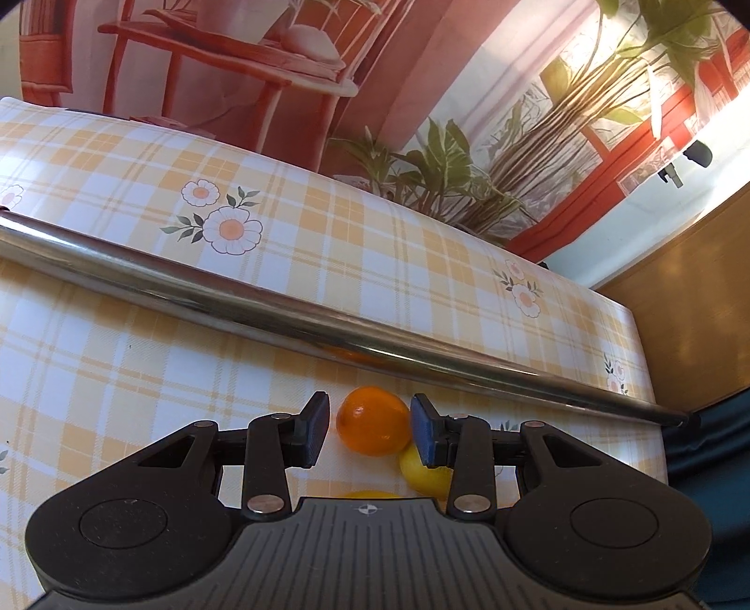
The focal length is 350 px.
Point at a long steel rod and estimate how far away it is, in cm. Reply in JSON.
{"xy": [181, 291], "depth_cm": 15.2}
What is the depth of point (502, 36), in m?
0.332
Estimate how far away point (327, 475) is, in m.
0.168
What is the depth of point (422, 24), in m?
0.340
